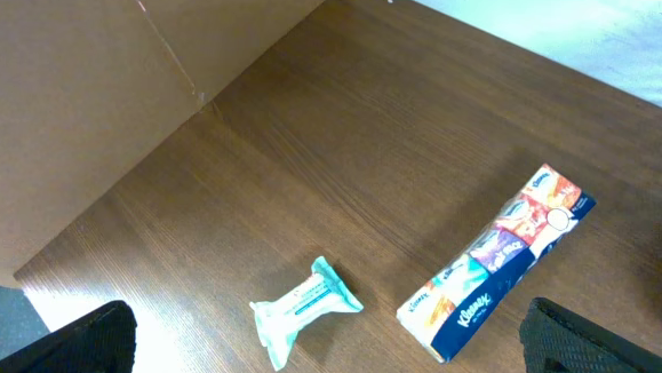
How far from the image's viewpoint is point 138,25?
0.506m

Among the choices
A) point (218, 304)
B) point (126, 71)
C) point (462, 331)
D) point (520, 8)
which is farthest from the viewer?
point (520, 8)

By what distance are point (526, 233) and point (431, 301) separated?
0.136 metres

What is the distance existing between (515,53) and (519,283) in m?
0.391

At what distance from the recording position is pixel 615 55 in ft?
1.732

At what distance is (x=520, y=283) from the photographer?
451 mm

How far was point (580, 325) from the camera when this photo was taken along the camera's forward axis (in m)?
0.078

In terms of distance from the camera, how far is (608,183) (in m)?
0.491

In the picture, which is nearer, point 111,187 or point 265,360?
point 265,360

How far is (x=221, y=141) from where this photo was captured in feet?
2.036

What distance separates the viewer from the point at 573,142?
0.528m

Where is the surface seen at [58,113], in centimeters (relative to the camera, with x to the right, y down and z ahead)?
(-35.4, -9.4, 49.1)

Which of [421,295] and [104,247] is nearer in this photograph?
[421,295]

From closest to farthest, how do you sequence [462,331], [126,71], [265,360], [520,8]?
[462,331] → [265,360] → [126,71] → [520,8]

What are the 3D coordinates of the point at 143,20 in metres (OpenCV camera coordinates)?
(-0.253, -0.224, 0.507)

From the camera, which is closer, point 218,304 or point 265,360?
point 265,360

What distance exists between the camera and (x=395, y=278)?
47.7 centimetres

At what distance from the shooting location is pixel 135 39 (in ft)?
1.683

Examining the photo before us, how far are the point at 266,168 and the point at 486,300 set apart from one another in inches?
14.18

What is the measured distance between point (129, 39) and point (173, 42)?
6.4 cm

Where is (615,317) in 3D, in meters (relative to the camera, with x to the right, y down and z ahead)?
(0.333, 0.153, 0.418)

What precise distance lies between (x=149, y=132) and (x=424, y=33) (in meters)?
0.504

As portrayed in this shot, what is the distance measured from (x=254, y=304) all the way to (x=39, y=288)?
1.135 feet
